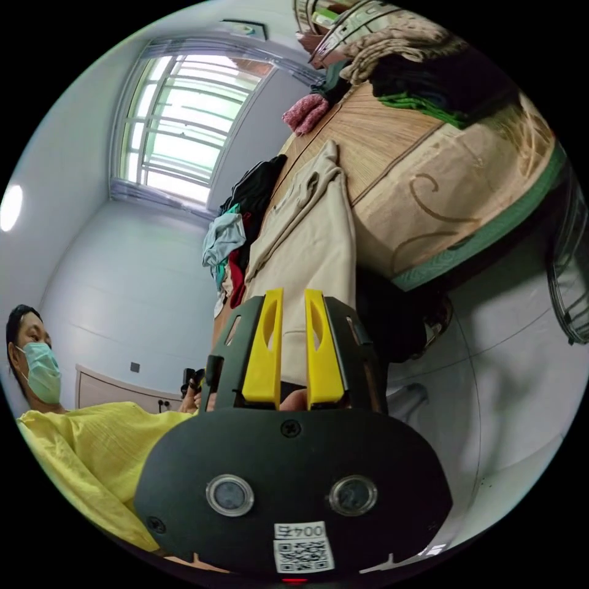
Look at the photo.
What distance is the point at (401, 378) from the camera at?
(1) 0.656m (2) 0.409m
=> (1)
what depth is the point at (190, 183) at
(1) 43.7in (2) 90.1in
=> (2)
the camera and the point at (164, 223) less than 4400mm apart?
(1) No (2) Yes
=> (2)
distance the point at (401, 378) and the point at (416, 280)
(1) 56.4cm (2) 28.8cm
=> (1)
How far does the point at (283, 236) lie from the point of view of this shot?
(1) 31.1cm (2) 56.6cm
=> (2)
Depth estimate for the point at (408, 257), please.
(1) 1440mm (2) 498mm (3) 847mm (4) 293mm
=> (4)
